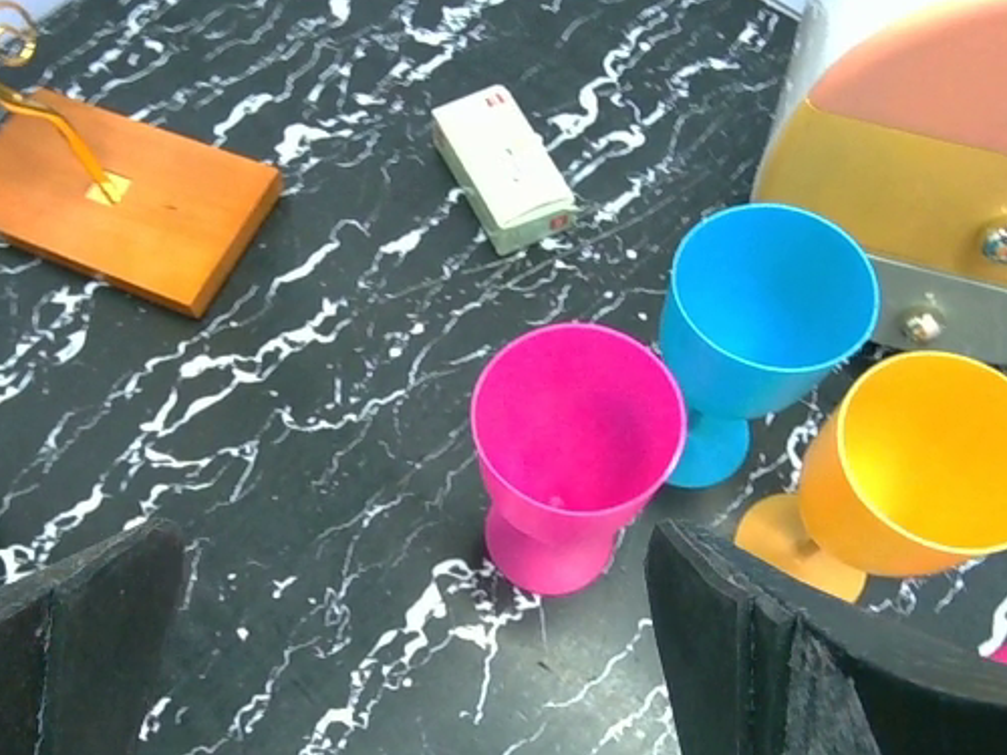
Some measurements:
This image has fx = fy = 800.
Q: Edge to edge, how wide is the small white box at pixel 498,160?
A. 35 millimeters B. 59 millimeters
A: B
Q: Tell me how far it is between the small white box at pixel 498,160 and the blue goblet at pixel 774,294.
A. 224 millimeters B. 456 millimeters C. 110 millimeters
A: A
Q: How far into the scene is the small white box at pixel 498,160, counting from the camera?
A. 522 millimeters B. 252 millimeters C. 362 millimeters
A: A
